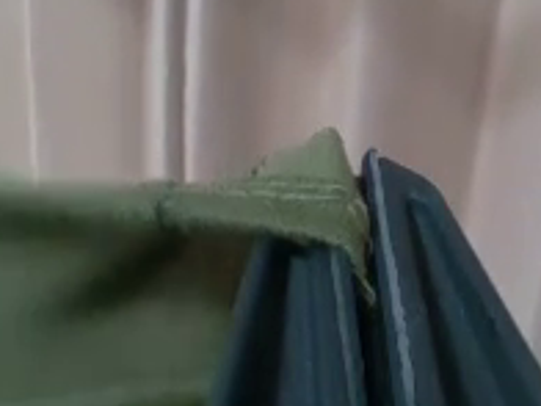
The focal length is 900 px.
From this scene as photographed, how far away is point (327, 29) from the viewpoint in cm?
74.4

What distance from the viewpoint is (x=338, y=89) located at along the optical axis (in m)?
0.759

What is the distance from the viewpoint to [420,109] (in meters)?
0.705

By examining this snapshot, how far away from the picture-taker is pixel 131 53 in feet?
2.757

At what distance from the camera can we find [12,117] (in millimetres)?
1010

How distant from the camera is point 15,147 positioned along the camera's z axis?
40.56 inches

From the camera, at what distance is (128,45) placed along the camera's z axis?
837 mm

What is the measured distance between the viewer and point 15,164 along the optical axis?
3.387 feet
